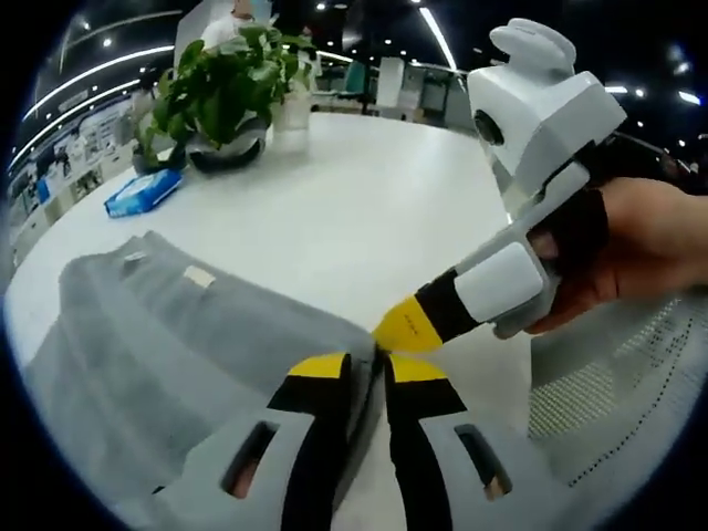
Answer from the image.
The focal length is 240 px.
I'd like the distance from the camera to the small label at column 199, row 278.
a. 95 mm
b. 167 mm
b
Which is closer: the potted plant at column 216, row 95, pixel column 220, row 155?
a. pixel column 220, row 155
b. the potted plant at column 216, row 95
b
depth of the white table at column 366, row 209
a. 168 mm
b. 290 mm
b
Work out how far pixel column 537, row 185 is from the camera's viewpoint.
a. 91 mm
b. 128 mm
a
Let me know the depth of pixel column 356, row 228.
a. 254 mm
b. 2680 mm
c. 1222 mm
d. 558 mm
a
